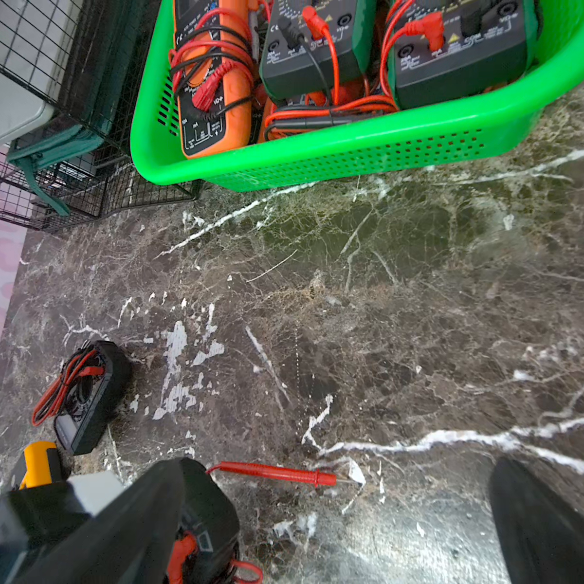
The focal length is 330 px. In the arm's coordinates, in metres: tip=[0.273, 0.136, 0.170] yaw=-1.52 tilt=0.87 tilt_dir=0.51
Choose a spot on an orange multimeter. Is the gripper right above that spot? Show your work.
Orange multimeter: pixel (213, 67)
Spot straight below the gripper: (439, 433)
Gap right in the picture ≈ -0.145 m
Gap up in the picture ≈ 0.269 m
Picture right, in the arm's axes = (cos(yaw), sin(yaw)) = (cos(-1.52), sin(-1.52)) = (0.051, -0.999)
Picture up, in the arm's axes = (-sin(yaw), cos(yaw)) = (0.999, 0.051)
Move = gap right × picture right + gap up × picture up = -0.145 × (0.051, -0.999) + 0.269 × (0.999, 0.051) = (0.261, 0.159) m
New position = tip + move = (0.273, 0.136) + (0.261, 0.159) = (0.534, 0.295) m
Length of the move = √(0.261² + 0.159²) = 0.306 m
Lined up (within 0.02 m)? 0.306 ≥ 0.02, so no
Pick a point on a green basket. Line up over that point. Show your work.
Green basket: pixel (479, 126)
Spot straight below the gripper: (439, 433)
Gap right in the picture ≈ 0.048 m
Gap up in the picture ≈ 0.144 m
Picture right, in the arm's axes = (cos(yaw), sin(yaw)) = (cos(-1.52), sin(-1.52)) = (0.051, -0.999)
Picture up, in the arm's axes = (-sin(yaw), cos(yaw)) = (0.999, 0.051)
Move = gap right × picture right + gap up × picture up = 0.048 × (0.051, -0.999) + 0.144 × (0.999, 0.051) = (0.146, -0.041) m
New position = tip + move = (0.273, 0.136) + (0.146, -0.041) = (0.419, 0.095) m
Length of the move = √(0.146² + (-0.041)²) = 0.152 m
Lined up before the move (within 0.02 m)? 0.152 ≥ 0.02, so no
